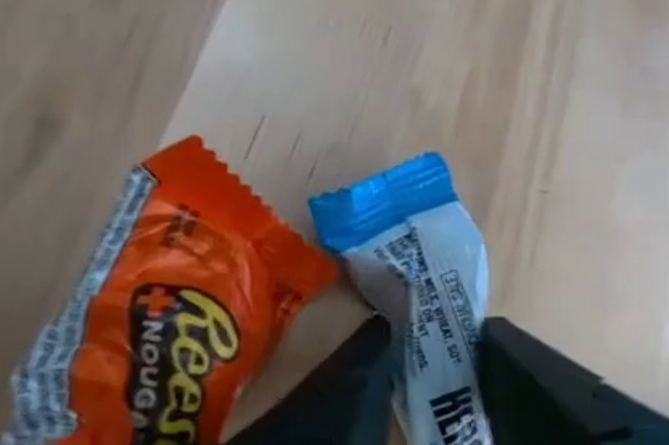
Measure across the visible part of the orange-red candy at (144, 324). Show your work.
Physical size ≈ 2.9 cm
Endpoints: (82, 279), (239, 393)
Apparent size = √((239 − 82)² + (393 − 279)²) = 194 px
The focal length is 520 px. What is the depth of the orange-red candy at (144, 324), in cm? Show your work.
Distance = focal length × physical size / apparent size = 520 × 2.9 / 194 = 7.8 cm
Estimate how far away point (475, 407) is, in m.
0.095
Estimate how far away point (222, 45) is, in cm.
10.2
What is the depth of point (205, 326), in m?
0.077
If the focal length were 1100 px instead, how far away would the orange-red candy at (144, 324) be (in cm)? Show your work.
Distance = focal length × physical size / apparent size = 1100 × 2.9 / 194 = 16.4 cm
